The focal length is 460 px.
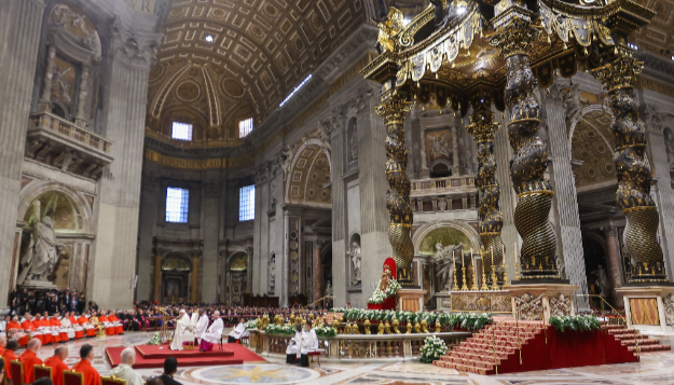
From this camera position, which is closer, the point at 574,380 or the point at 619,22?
the point at 574,380

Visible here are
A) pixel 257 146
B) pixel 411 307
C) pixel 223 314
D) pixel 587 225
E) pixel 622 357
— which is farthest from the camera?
pixel 257 146

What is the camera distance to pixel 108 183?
18.0m

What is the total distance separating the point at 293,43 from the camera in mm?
28128

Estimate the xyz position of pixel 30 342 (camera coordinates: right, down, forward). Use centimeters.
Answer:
(-361, 176, 497)

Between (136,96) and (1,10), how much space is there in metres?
6.42

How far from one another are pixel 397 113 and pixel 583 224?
18.2 meters

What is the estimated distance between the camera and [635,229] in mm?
10603

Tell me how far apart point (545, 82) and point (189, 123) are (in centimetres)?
2802

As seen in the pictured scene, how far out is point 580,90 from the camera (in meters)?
22.0

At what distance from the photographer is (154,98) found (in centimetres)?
3270

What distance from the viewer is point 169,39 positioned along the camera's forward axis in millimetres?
29111

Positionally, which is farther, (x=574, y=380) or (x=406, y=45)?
(x=406, y=45)

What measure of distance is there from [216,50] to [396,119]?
22.6 metres

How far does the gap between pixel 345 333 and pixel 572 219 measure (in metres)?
12.5

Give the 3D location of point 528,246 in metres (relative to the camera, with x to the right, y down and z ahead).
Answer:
(3.49, 1.02, 9.00)

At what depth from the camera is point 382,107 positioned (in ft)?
40.8

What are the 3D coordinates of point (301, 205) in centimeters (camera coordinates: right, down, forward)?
(-222, 80, 2757)

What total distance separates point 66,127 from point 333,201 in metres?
12.5

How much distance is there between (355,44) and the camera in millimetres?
22606

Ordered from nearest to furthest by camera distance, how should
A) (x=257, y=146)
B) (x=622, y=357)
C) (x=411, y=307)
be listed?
1. (x=622, y=357)
2. (x=411, y=307)
3. (x=257, y=146)

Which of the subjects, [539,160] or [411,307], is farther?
[411,307]

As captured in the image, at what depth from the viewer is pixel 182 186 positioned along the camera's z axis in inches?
1315
